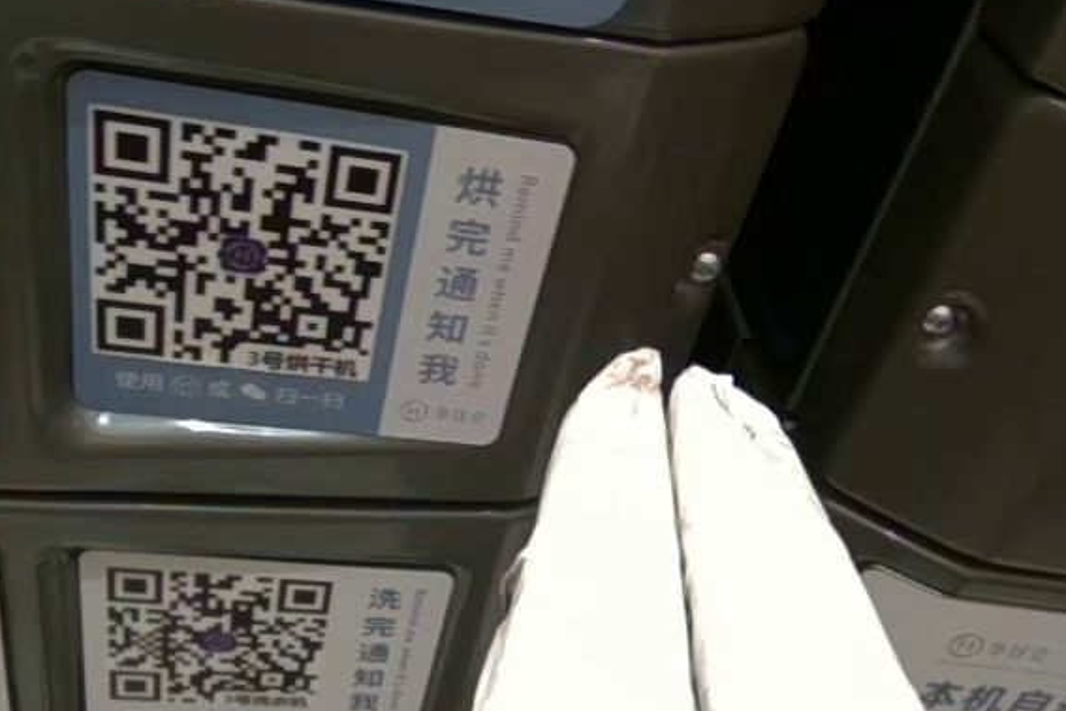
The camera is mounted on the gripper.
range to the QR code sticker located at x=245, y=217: 255 mm
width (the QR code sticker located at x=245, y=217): 61 mm
